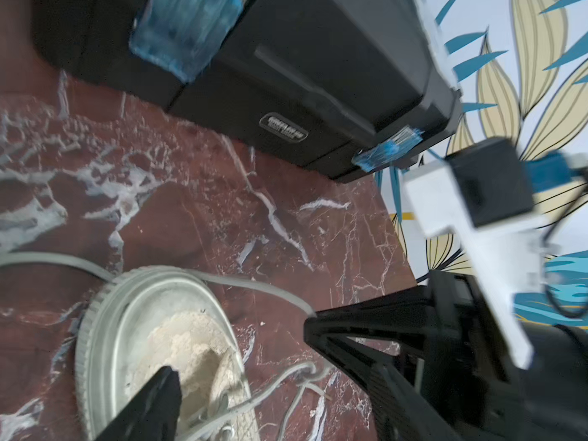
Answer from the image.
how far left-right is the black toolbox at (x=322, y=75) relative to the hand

right: 4 centimeters

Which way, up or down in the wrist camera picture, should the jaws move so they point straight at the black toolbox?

up

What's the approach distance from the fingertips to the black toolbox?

approximately 19 centimeters

